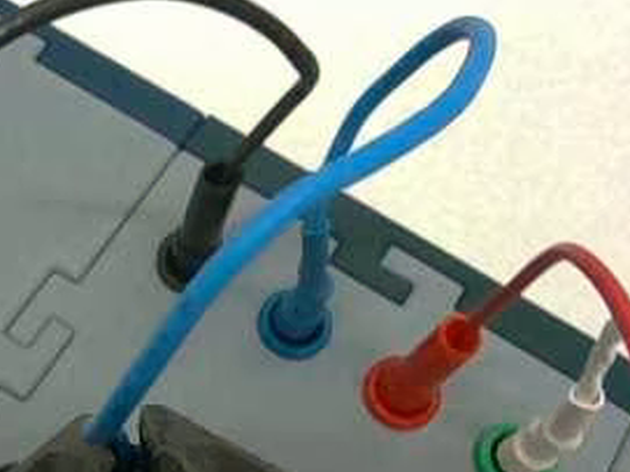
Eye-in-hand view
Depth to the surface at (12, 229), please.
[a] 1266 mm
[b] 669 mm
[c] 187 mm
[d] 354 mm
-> c
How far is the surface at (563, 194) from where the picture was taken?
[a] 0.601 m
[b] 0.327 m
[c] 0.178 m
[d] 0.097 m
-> b
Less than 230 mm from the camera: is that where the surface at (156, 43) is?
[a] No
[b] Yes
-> a
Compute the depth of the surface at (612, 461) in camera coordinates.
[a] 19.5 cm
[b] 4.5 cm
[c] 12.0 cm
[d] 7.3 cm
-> a
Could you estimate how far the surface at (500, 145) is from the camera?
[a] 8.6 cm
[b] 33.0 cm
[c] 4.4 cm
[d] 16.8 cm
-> b
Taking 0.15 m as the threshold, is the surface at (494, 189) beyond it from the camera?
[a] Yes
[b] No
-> a
